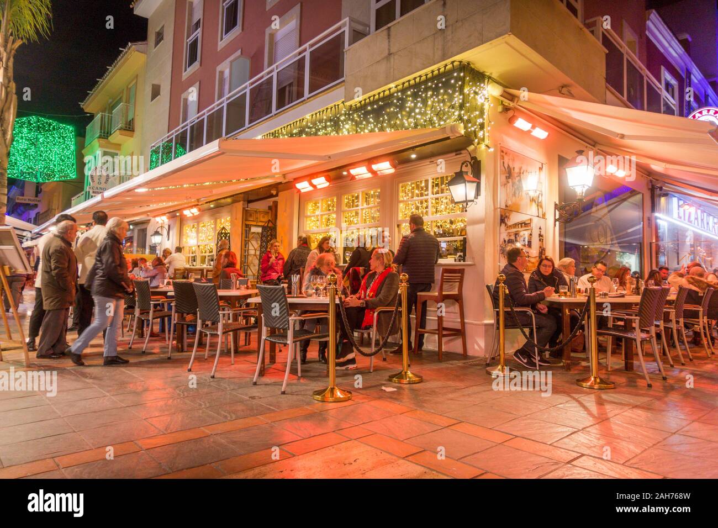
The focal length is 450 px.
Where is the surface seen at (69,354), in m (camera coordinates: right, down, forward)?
(-3.98, 1.24, 6.14)

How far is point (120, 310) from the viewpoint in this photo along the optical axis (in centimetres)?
572

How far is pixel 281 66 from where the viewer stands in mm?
10477

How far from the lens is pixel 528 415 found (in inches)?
149

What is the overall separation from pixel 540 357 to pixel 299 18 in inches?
370

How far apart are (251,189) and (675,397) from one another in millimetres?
9627

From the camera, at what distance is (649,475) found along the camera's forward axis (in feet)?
8.50

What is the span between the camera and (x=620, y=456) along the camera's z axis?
2863mm

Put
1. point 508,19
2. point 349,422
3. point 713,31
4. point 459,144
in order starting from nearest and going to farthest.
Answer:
point 349,422 → point 508,19 → point 459,144 → point 713,31

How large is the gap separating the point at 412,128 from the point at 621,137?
3.00 meters

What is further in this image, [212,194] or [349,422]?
[212,194]

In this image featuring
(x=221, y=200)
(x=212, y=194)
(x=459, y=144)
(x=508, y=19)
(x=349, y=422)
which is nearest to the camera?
(x=349, y=422)

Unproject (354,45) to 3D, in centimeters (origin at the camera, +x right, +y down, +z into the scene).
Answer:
(-9, -397, 809)

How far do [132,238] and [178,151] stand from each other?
8.50 metres

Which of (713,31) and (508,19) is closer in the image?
(508,19)

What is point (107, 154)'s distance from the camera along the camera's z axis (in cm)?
2153

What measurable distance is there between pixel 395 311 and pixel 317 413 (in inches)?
65.1

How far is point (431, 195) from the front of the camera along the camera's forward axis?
7859mm

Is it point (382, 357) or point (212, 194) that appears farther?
point (212, 194)

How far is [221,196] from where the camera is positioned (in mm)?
12453

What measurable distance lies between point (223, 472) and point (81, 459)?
0.92 metres

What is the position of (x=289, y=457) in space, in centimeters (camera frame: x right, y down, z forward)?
(-43, 119, 276)
